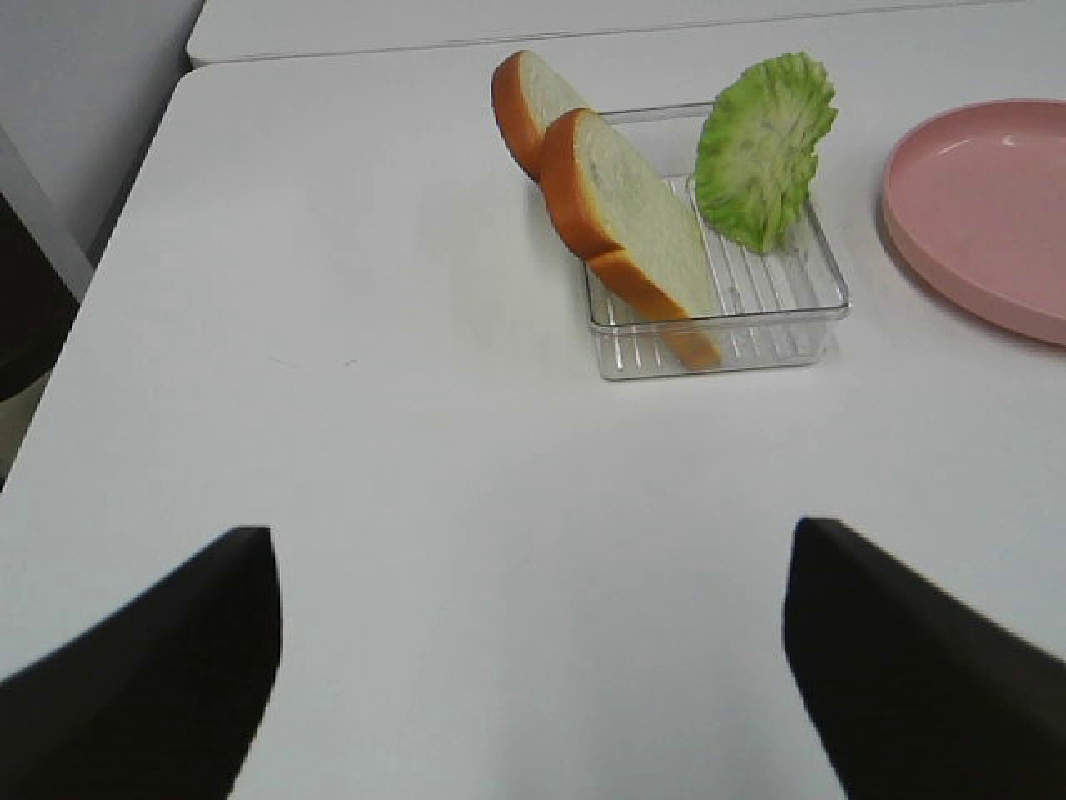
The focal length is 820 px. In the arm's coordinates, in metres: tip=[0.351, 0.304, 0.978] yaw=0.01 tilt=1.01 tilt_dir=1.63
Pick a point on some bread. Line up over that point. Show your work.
Bread: at (642, 234)
Where the gripper would land: below the image
Offset right in the image ≈ 0.049 m
Offset up in the image ≈ 0.264 m
Image right, in the arm's axes = (cos(yaw), sin(yaw)) = (cos(0.01), sin(0.01)) = (1.000, 0.010)
Image up, in the arm's axes = (-sin(yaw), cos(yaw)) = (-0.010, 1.000)
Move = offset right * image right + offset up * image up = 0.049 * (1.000, 0.010) + 0.264 * (-0.010, 1.000) = (0.046, 0.264) m
Goal = tip + move = (0.351, 0.304) + (0.046, 0.264) = (0.397, 0.568) m
Distance to move = sqrt(0.046^2 + 0.264^2) = 0.268 m
Already lined up (within 0.02 m)? 0.268 >= 0.02, so no
